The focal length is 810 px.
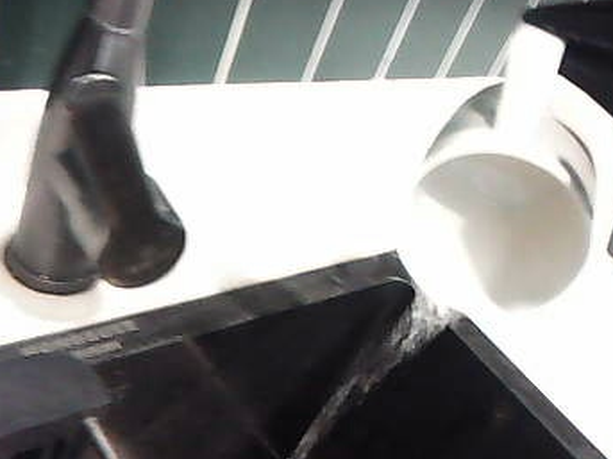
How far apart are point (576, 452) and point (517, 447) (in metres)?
0.037

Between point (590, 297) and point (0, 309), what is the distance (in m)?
0.424

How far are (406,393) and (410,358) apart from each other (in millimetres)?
26

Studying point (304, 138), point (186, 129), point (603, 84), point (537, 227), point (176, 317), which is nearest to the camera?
point (603, 84)

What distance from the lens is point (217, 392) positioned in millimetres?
478

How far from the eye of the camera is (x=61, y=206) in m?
0.381

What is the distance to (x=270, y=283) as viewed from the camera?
1.577ft

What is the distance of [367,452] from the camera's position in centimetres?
57.3

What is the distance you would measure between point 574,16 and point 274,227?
0.249m

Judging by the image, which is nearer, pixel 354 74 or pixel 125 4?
pixel 125 4

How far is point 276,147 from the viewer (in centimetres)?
59.0

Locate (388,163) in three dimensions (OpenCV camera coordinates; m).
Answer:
(0.067, -0.053, 0.659)

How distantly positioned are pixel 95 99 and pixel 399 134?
0.359 metres

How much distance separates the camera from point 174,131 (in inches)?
20.57

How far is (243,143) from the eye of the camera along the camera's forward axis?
1.862ft

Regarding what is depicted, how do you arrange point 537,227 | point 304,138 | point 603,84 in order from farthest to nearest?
1. point 304,138
2. point 537,227
3. point 603,84

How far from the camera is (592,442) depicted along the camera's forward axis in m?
0.480

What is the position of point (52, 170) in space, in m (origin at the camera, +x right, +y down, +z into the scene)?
(-0.114, -0.026, 0.373)

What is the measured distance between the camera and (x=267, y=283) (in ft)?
1.573

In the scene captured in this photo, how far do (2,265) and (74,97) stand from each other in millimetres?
109

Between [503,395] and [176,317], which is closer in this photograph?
[176,317]

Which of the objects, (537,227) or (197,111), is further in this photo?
(197,111)

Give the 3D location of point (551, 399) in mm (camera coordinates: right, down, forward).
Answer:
(154, 107, 499)
